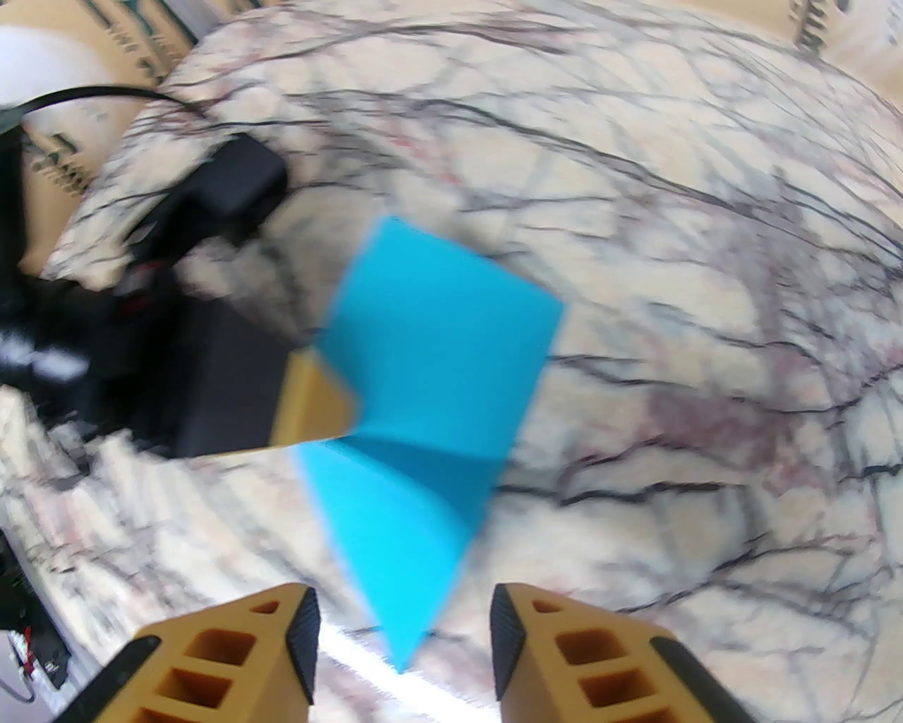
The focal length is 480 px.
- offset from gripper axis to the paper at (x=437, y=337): 0.010 m right, 0.001 m up
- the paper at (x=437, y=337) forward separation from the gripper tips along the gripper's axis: 0.132 m
